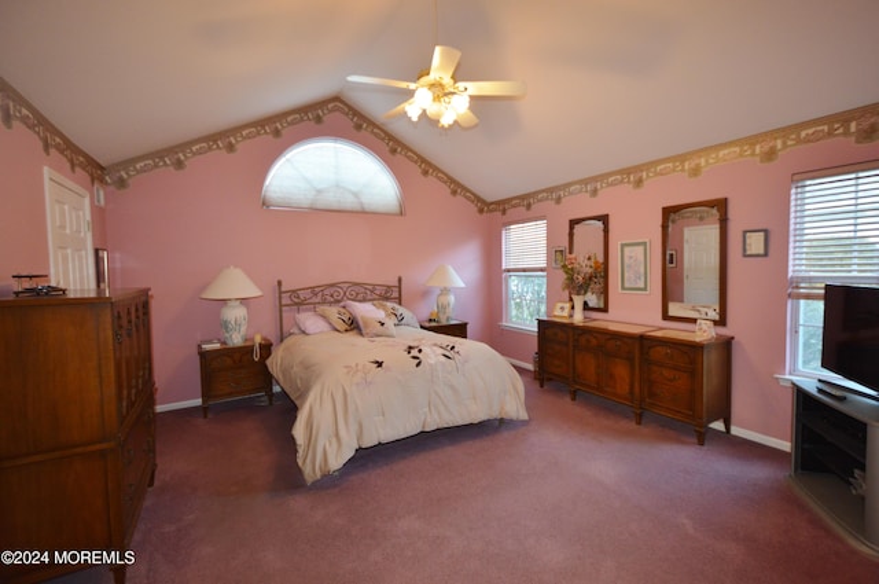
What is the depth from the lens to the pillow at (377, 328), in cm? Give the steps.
Edge pixels: (357, 325), (395, 330)
Real size parallel to the image plane: about 38.5 cm
Apparent size = sqrt((395 - 357)^2 + (330 - 325)^2) = 38 px
Focal length: about 410 px
Depth = focal length * real size / apparent size = 410 * 38.5 / 38 = 415.4 cm
